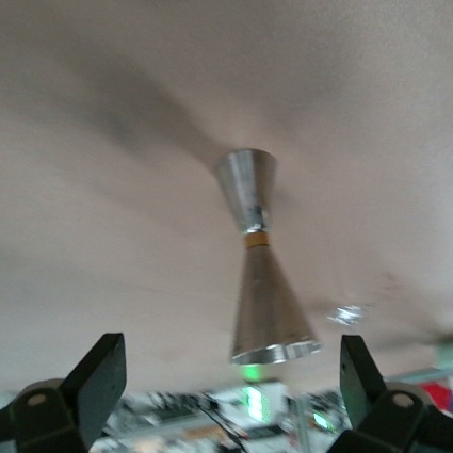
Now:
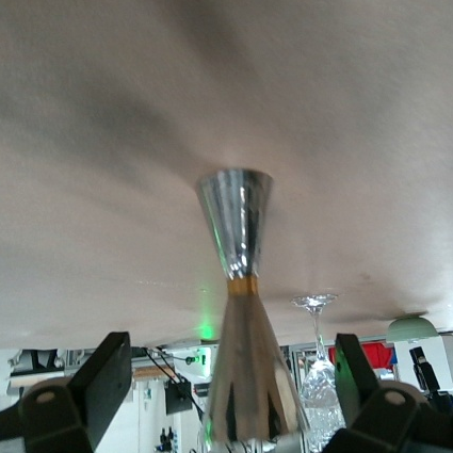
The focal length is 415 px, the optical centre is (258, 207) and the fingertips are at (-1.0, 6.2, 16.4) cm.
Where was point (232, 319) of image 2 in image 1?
[249, 273]
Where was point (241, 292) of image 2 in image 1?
[256, 244]
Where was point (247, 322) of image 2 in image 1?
[265, 274]
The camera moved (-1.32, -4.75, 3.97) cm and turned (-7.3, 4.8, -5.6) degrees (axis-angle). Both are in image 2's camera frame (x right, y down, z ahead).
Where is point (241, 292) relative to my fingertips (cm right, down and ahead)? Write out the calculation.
Same point in image 1: (256, 244)
Lens distortion: small
With the camera's turn undone = (256, 244) rotated by (7.3, -4.8, 5.6) degrees = (220, 189)
Parallax in y = 189 − 292 = -103 px
Pixels from centre = 189 − 207 = -18 px
Depth = (focal length × move down − pixels from centre × move ahead) ÷ parallax = (415 × (-4.75) − (-18) × 3.97) ÷ (-103) = (-1971.25 − (-71.46)) ÷ (-103) = -1899.79 ÷ (-103) = 18.4 cm
Right of the camera = (x − centre x) × depth ÷ focal length = (241 − 258) × 18.4 ÷ 415 = -0.8 cm
Down from the camera = (y − centre y) × depth ÷ focal length = (292 − 207) × 18.4 ÷ 415 = 3.8 cm
From the fingertips = (right, down, depth) − fingertips = (-0.8, 3.8, 18.4) − (-1.0, 6.2, 16.4) = (0.2, -2.4, 2.0) cm
Is that point where the fingertips would close? no
